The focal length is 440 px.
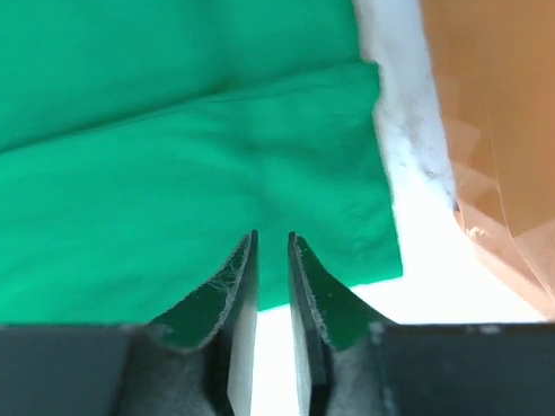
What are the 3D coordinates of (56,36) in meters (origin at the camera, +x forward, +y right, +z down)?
(0.167, -0.086, -0.067)

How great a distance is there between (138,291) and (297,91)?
11.4cm

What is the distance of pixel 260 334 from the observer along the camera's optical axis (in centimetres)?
21.9

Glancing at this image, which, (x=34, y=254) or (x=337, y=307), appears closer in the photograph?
(x=337, y=307)

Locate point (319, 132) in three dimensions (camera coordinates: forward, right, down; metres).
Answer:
(0.192, 0.019, -0.033)

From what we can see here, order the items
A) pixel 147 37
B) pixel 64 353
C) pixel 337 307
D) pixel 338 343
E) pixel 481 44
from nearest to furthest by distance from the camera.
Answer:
pixel 64 353, pixel 338 343, pixel 337 307, pixel 481 44, pixel 147 37

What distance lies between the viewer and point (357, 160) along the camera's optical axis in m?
0.198

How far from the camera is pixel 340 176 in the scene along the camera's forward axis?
7.83 inches

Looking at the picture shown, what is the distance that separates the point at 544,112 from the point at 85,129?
16.2cm

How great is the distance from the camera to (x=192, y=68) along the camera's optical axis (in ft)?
0.579

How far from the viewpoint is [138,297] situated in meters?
0.204

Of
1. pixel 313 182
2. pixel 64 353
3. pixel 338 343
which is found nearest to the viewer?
pixel 64 353

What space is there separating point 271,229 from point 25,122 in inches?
4.40

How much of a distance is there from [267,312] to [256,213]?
2.02 inches

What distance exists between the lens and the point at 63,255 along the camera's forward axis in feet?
0.634

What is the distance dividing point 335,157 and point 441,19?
0.072 metres

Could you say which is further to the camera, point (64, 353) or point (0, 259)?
point (0, 259)

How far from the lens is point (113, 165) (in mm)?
184

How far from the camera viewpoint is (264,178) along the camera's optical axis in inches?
7.67

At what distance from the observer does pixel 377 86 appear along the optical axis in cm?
18.9

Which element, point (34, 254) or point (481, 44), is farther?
point (34, 254)

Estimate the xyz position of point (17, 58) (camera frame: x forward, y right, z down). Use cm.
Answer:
(16.8, -10.2, -5.9)

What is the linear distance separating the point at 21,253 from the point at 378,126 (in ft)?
0.542
